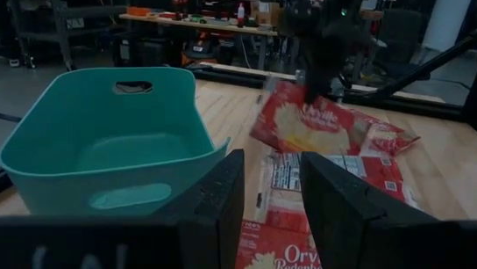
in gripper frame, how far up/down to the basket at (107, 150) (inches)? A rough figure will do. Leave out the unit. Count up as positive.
-6
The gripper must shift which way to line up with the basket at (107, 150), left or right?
left
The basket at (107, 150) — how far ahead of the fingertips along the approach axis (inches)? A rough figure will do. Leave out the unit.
11
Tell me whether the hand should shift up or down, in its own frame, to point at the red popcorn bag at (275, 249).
down
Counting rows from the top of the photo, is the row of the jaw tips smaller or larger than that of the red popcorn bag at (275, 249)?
smaller
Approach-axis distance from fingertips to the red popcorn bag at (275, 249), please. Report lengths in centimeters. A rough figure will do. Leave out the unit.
13
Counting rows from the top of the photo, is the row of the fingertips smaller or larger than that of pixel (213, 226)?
smaller
